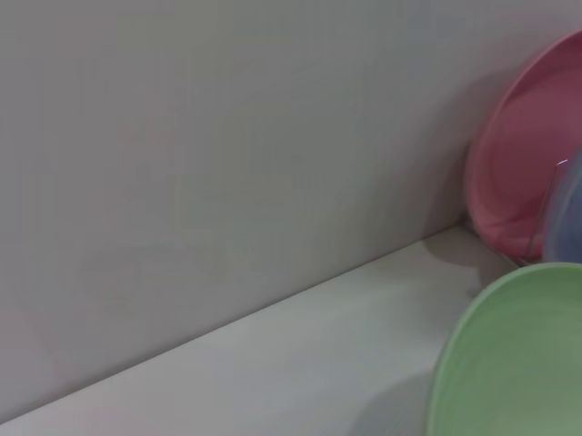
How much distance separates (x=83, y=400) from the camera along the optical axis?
43.4 centimetres

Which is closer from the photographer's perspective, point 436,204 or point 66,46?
point 66,46

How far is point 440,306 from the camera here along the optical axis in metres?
0.468

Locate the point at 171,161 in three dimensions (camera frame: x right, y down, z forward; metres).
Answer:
(-0.072, -0.038, 0.354)

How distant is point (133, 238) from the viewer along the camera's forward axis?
0.377 metres

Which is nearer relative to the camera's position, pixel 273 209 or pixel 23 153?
pixel 23 153

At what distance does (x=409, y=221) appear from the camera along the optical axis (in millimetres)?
510

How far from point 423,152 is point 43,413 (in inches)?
14.37

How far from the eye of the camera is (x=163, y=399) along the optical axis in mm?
427

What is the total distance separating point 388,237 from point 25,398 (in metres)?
0.327

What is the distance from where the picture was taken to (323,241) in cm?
47.0

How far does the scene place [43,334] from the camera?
392 millimetres

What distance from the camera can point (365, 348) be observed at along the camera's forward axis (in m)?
0.442

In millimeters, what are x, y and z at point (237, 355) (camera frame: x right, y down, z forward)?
(-38, 110, 451)

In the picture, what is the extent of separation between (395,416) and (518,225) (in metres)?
0.206

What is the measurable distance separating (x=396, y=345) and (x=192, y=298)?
0.166 meters

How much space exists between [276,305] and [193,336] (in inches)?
3.02

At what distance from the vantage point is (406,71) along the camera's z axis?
0.402m

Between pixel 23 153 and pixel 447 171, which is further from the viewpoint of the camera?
pixel 447 171

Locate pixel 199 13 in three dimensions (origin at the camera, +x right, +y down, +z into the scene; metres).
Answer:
(-0.047, -0.114, 0.306)

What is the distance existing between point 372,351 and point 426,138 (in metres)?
0.178
